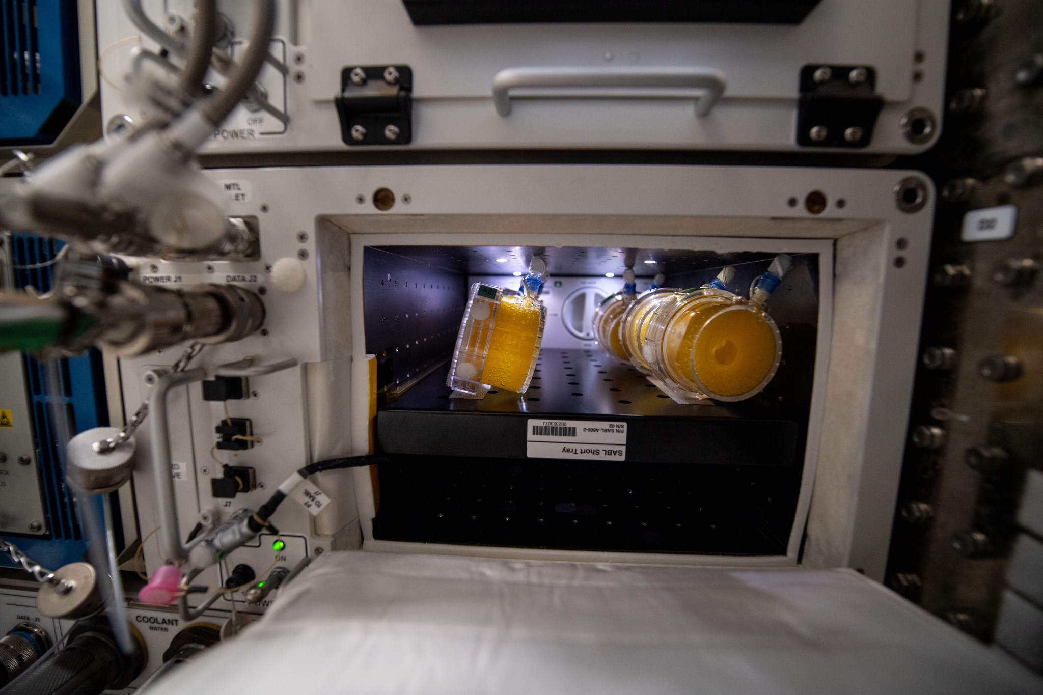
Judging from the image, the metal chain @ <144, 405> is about 84mm long.
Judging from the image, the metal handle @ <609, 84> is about 113mm long.
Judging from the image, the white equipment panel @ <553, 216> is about 464mm long.
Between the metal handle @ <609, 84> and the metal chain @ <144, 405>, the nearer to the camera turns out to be the metal handle.
